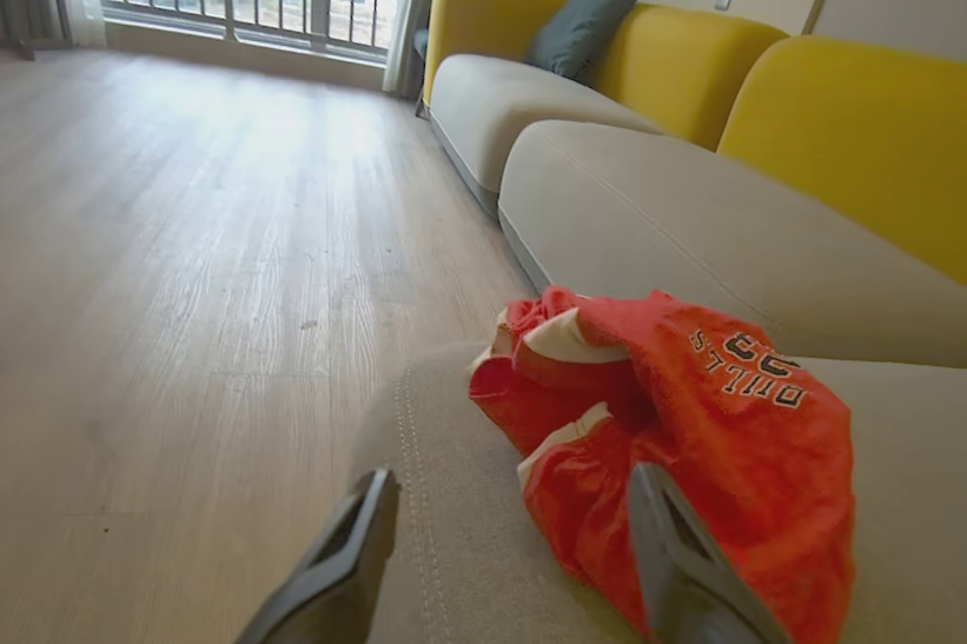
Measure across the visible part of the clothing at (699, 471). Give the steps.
Physical size ≈ 15.2 cm
Edges: (509, 439), (854, 497)
Apparent size = √((854 − 509)² + (497 − 439)²) = 350 px
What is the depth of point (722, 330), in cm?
27.0
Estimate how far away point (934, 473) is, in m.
0.375
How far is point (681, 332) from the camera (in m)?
0.260
